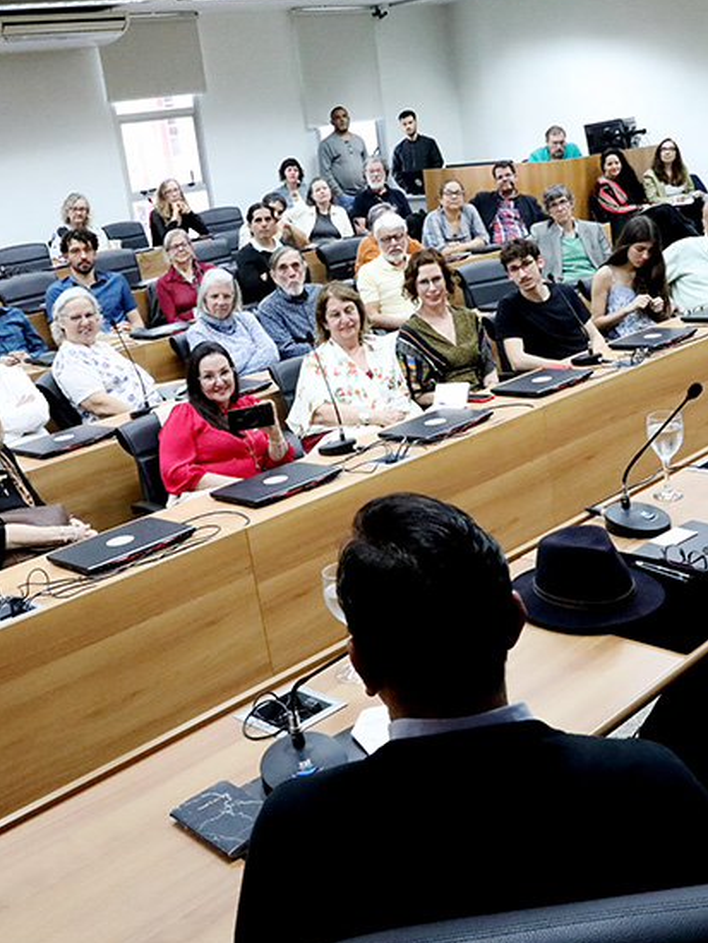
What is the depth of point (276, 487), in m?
3.12
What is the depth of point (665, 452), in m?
2.70
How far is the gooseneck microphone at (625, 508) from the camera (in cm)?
266.8
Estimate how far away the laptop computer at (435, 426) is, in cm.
354.7
